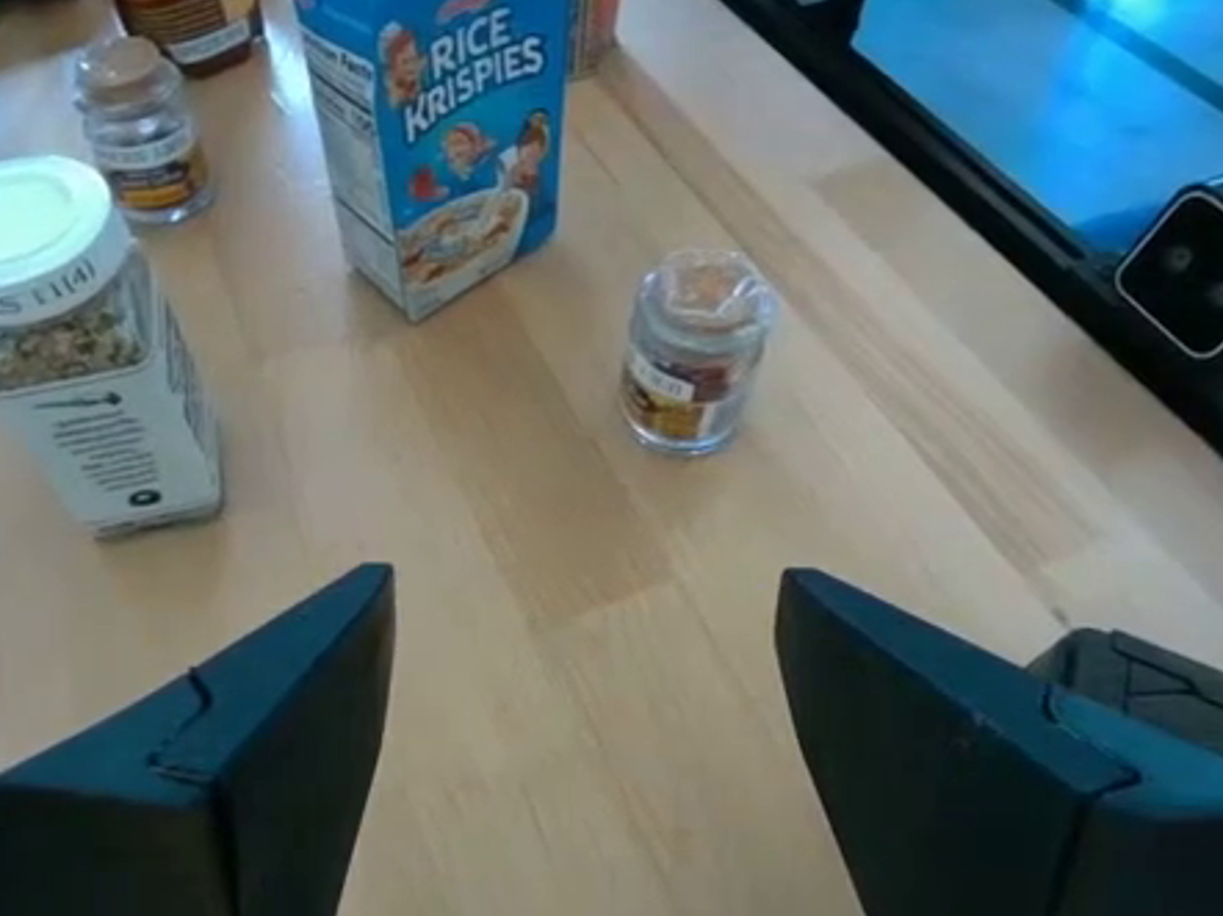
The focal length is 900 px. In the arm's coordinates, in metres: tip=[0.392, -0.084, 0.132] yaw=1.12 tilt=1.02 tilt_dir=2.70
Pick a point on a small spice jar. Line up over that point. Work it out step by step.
Small spice jar: pixel (687, 361)
Going straight down, the gripper lands at: (550, 879)
Offset right in the picture: about 0.043 m
Offset up in the picture: about 0.127 m
Picture right, in the arm's axes = (cos(yaw), sin(yaw)) = (cos(1.12), sin(1.12)) = (0.436, 0.900)
Picture up, in the arm's axes = (-sin(yaw), cos(yaw)) = (-0.900, 0.436)
Move = offset right * picture right + offset up * picture up = 0.043 * (0.436, 0.900) + 0.127 * (-0.900, 0.436) = (-0.096, 0.094) m
Goal = tip + move = (0.392, -0.084) + (-0.096, 0.094) = (0.296, 0.010) m
Length of the move = sqrt((-0.096)^2 + 0.094^2) = 0.134 m
Lined up before moving (within 0.02 m)? 0.134 >= 0.02, so no
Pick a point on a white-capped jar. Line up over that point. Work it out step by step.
White-capped jar: pixel (65, 344)
Going straight down, the gripper lands at: (550, 879)
Offset right in the picture: about -0.112 m
Offset up in the picture: about 0.093 m
Picture right, in the arm's axes = (cos(yaw), sin(yaw)) = (cos(1.12), sin(1.12)) = (0.436, 0.900)
Picture up, in the arm's axes = (-sin(yaw), cos(yaw)) = (-0.900, 0.436)
Move = offset right * picture right + offset up * picture up = -0.112 * (0.436, 0.900) + 0.093 * (-0.900, 0.436) = (-0.133, -0.060) m
Goal = tip + move = (0.392, -0.084) + (-0.133, -0.060) = (0.259, -0.144) m
Length of the move = sqrt((-0.133)^2 + (-0.060)^2) = 0.146 m
Lined up before moving (within 0.02 m)? 0.146 >= 0.02, so no
